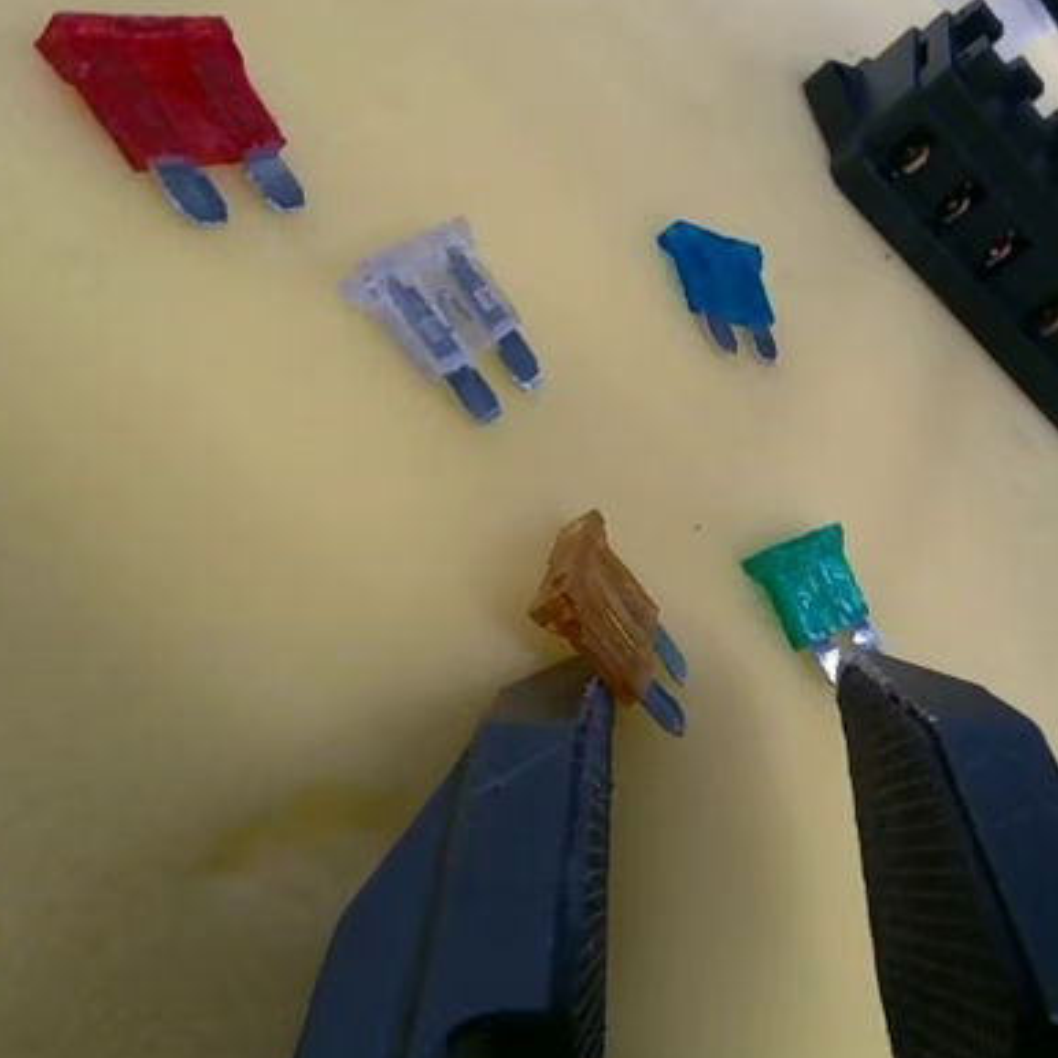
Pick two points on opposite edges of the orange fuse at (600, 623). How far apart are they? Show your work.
True size ≈ 2.1 cm
Edge pixels: (554, 546), (663, 727)
Size in the image = √((663 − 554)² + (727 − 546)²) = 211 px
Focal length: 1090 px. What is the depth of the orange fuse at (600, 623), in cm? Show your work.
Depth = focal length × true size ÷ size in the image = 1090 × 2.1 ÷ 211 = 10.8 cm
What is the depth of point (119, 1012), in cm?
7.0
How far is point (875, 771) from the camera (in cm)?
8.9
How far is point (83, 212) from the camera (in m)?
0.096
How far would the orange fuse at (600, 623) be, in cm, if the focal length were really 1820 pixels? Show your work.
Depth = focal length × true size ÷ size in the image = 1820 × 2.1 ÷ 211 = 18.1 cm
